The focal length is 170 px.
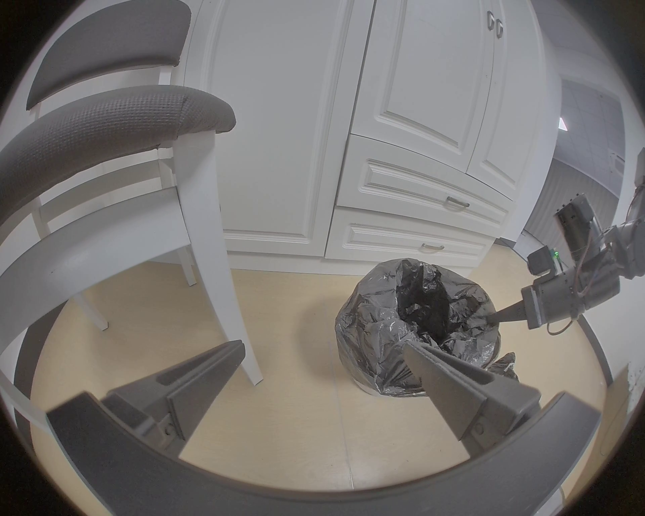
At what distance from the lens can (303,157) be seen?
376mm

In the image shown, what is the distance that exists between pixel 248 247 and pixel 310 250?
194 mm

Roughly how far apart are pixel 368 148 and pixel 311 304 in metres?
0.448

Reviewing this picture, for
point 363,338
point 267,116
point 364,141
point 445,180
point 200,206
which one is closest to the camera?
point 200,206

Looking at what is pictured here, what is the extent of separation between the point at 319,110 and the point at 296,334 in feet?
1.770

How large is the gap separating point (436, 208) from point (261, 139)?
531 mm

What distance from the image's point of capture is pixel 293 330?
1.429 ft

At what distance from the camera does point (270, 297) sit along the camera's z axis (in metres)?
0.508

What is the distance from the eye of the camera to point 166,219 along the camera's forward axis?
84 mm

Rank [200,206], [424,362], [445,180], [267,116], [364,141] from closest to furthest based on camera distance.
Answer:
[424,362]
[200,206]
[267,116]
[364,141]
[445,180]

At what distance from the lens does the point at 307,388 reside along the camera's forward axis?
1.064 ft

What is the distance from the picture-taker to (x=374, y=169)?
400mm

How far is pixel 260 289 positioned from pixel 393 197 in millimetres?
478

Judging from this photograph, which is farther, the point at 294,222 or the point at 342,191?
the point at 294,222

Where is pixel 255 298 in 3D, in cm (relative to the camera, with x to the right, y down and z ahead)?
(-20.0, 11.8, 49.2)

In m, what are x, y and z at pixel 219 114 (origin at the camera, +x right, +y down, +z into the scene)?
(-0.055, -0.077, 0.067)

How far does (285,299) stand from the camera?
51.2 cm

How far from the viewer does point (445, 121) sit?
0.328m

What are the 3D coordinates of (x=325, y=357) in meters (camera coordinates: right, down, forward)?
(0.006, 0.239, 0.390)

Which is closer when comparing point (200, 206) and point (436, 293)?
point (200, 206)

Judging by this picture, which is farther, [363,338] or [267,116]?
[267,116]

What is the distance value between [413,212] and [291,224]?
0.368 meters

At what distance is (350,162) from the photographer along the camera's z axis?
386mm
